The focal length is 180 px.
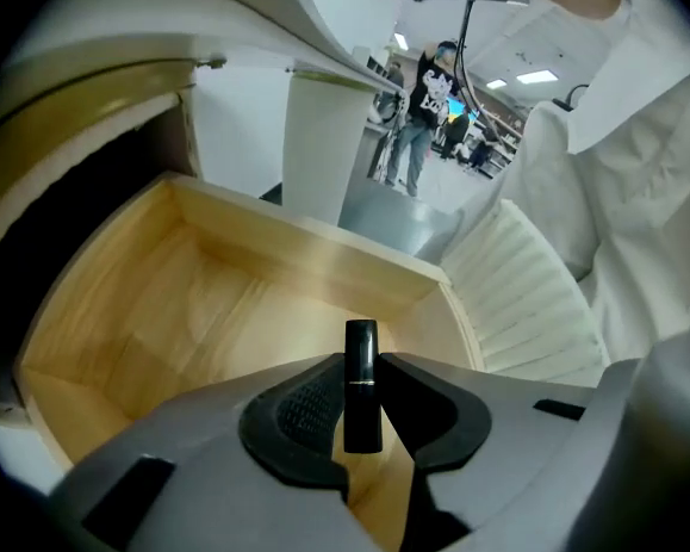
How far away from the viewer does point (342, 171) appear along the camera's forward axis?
0.613m

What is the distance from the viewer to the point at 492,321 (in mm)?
97

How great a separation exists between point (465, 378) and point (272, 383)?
0.253 ft

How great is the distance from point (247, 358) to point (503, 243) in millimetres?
225

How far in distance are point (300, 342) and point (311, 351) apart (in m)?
0.014

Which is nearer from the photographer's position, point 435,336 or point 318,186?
point 435,336

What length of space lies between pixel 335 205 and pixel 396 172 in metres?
1.391

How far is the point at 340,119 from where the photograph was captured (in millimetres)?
457

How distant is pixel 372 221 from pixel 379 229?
8.8 centimetres

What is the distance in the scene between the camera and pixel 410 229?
1.311 metres

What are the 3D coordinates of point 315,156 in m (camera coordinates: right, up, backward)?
(-0.109, 0.413, -0.551)

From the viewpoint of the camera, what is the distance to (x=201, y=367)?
5.37 inches

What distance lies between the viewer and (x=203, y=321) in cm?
15.8

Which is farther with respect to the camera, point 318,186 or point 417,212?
point 417,212

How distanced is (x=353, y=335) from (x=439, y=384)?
0.062 meters

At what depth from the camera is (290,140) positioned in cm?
52.2

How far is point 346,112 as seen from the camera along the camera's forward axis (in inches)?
17.25

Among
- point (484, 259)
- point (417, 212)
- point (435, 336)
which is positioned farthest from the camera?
point (417, 212)

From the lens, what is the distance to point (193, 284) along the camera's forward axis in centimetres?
17.4

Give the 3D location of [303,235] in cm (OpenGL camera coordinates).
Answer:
(-3.2, 3.0, -13.2)

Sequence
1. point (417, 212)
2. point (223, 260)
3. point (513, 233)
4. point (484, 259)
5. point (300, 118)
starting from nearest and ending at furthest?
point (513, 233), point (484, 259), point (223, 260), point (300, 118), point (417, 212)

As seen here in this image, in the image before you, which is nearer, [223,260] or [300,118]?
[223,260]

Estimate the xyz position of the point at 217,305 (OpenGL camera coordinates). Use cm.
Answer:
(-13.5, -3.3, -17.1)
